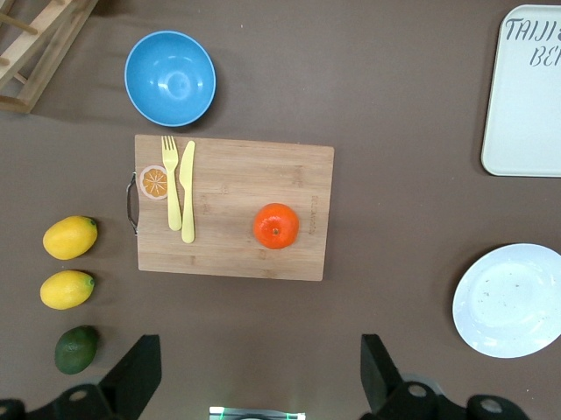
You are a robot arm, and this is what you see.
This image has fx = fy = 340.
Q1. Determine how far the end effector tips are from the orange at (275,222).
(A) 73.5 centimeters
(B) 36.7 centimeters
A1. B

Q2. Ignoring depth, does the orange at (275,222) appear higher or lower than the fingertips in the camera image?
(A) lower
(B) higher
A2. B

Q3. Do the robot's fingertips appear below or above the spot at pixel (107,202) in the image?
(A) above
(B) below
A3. B

